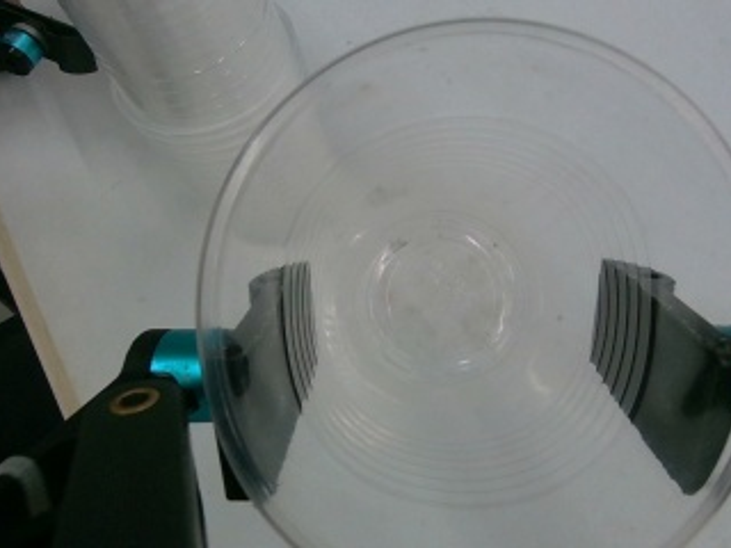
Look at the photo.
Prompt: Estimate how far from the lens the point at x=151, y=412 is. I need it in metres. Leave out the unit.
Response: 0.063

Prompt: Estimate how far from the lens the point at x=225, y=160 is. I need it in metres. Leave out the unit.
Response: 0.199

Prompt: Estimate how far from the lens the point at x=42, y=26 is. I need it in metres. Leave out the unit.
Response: 0.234

